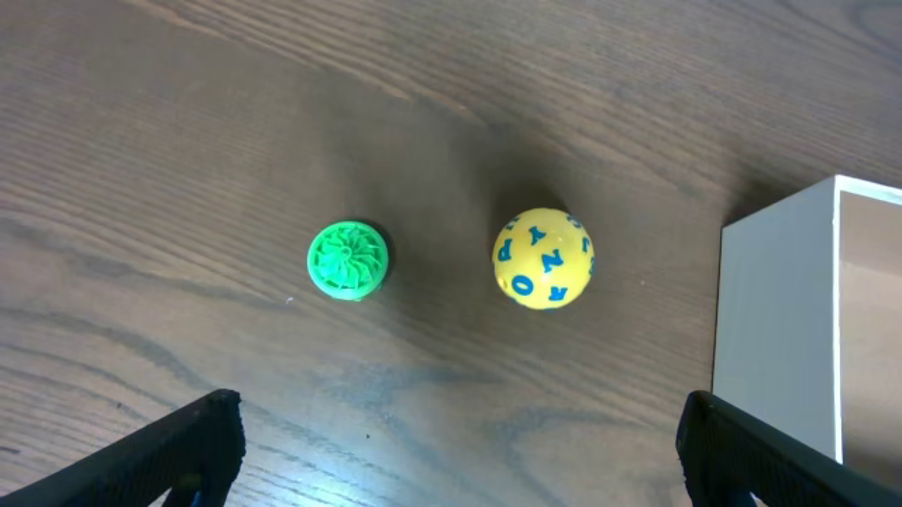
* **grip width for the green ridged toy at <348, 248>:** 5 cm
